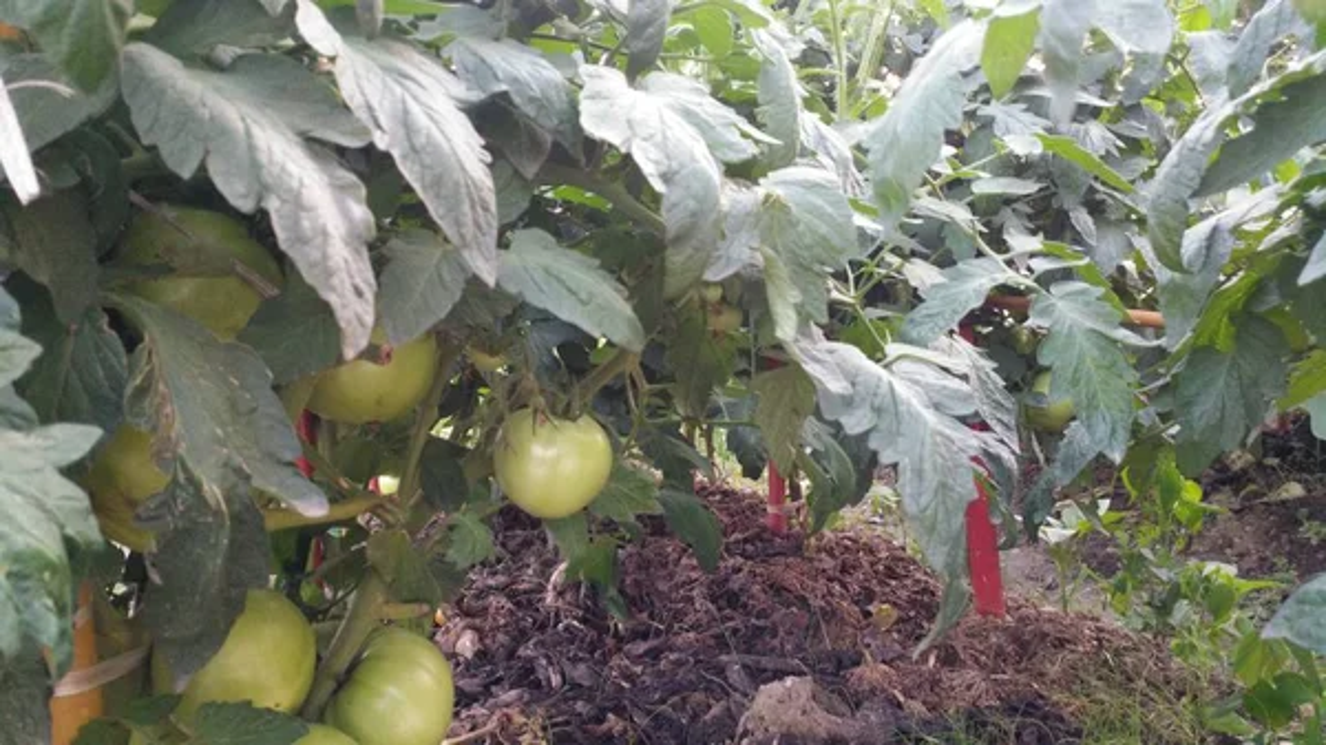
What's the distance from my viewpoint to the unripe tomato near (204, 288) (cm)?
about 83.4 cm
From this vantage point, how far off is the plant stem near (425, 425) (cm)?
about 100.5 cm
Can you tell me which is farther away, the green leaf near (268, 162) or the tomato stem near (348, 642)?
the tomato stem
I need the actual distance from the tomato stem near (348, 642) to the green leaf near (268, 162), not the on-screen one. [cm]
about 38.5 cm
Give the 3D distance separating the point at (230, 142) and the unripe tomato near (204, 288). [cm]
about 13.2 cm
Tell me the distance from the viewpoint to the point at (230, 142). [cm]
about 72.1 cm
Give me the range from the camera to the branch near (604, 191). [cm]
about 90.3 cm
